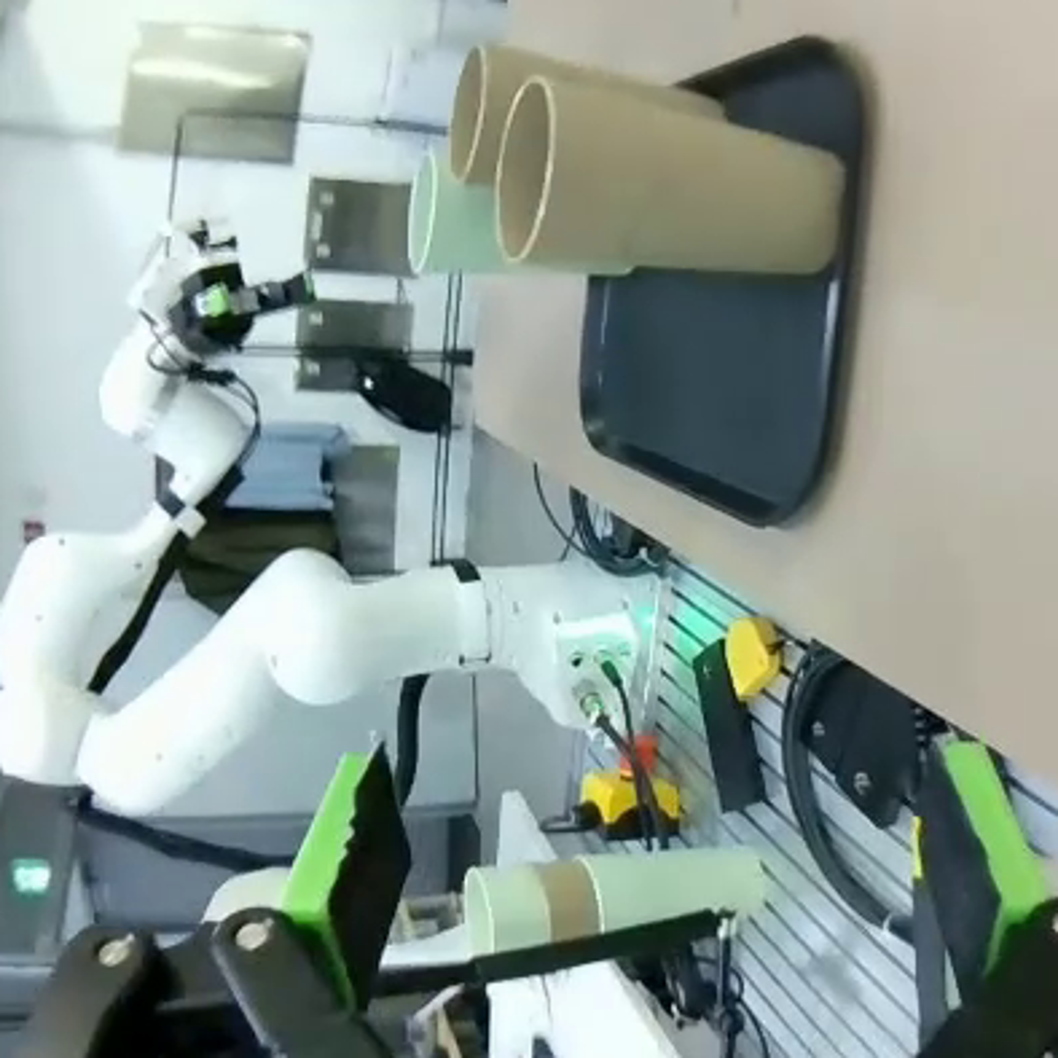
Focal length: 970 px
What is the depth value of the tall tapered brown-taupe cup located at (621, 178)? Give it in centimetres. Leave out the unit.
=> 40.1
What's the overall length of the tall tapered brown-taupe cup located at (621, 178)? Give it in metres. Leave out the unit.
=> 0.167
